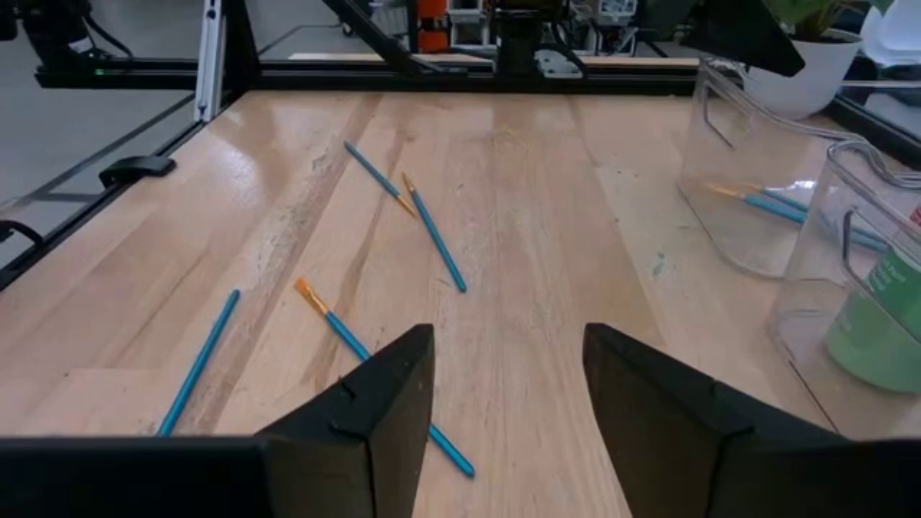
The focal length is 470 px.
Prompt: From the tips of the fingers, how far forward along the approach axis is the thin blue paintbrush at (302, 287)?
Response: 182 millimetres

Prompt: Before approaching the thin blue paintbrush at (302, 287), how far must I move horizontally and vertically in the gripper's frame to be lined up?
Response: left 116 millimetres, down 66 millimetres

